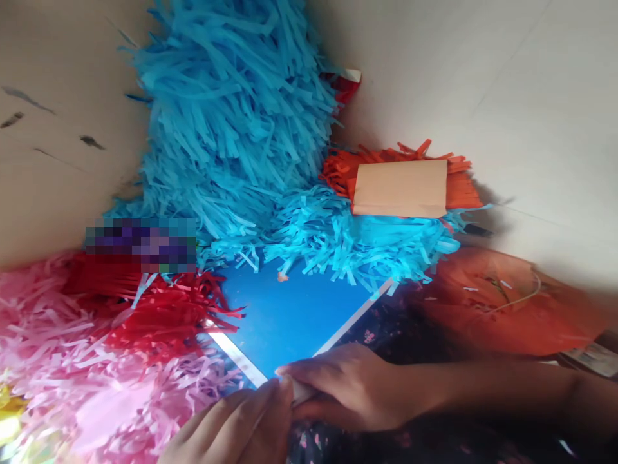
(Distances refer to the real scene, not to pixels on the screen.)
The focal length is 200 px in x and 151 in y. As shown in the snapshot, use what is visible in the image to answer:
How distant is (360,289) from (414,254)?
127 millimetres

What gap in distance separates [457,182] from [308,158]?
0.999 ft

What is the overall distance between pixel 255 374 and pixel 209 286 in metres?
0.212

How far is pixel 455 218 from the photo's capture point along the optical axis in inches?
15.38

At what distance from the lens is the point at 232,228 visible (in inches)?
16.37

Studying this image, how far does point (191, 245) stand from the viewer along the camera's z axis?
43.2 cm

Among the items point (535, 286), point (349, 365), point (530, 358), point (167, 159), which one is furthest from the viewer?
point (535, 286)

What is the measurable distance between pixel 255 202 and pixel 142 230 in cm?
23.6

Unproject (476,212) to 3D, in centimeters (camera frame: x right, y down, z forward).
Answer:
(41.4, -6.3, 51.0)

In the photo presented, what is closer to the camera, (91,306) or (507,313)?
(91,306)

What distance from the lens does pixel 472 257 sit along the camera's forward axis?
58.9cm

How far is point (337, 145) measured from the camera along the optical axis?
53.4 centimetres

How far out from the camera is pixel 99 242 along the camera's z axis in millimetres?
380

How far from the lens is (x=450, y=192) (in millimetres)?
408

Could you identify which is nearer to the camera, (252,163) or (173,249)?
(252,163)

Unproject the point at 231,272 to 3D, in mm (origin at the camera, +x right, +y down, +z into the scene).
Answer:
(-164, 115, 424)

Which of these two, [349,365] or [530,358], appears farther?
[530,358]

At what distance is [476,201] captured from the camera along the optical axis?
400mm

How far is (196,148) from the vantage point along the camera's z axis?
329 millimetres

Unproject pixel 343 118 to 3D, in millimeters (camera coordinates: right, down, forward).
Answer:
(80, -357, 483)

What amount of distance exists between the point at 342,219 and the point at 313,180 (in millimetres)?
139

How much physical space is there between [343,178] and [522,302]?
63.2cm

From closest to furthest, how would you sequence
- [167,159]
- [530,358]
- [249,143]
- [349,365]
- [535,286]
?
[349,365] < [249,143] < [167,159] < [530,358] < [535,286]
